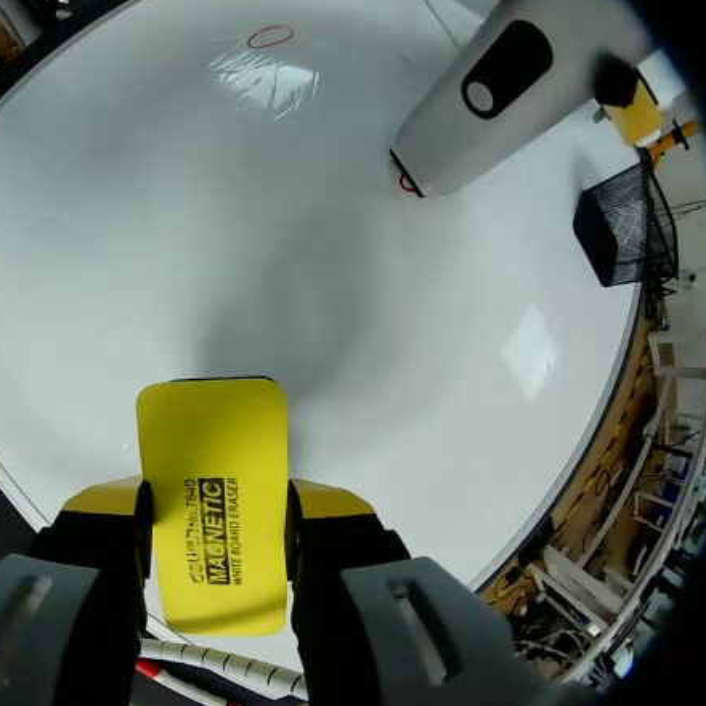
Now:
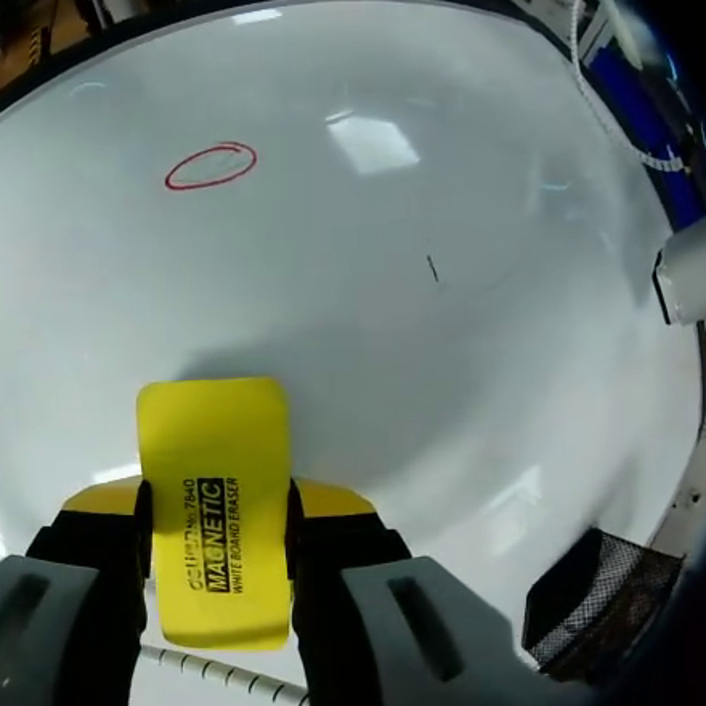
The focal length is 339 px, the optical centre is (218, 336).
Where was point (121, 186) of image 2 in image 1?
[219, 53]
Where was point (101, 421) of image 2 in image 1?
[291, 157]
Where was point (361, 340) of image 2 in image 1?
[395, 90]
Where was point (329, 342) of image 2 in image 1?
[382, 92]
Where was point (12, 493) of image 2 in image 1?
[234, 257]
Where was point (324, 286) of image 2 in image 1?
[364, 72]
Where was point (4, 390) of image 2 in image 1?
[193, 180]
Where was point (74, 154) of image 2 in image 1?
[163, 49]
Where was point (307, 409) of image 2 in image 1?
[393, 120]
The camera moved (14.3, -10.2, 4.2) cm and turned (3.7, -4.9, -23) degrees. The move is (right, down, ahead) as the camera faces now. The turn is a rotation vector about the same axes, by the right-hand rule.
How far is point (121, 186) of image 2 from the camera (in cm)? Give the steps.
Same point in image 1: (219, 53)
Lens distortion: too large to triangulate
Depth by eye ≈ 15.0 cm
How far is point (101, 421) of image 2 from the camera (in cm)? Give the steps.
Same point in image 1: (291, 157)
Lens distortion: too large to triangulate
Depth by eye ≈ 13.5 cm
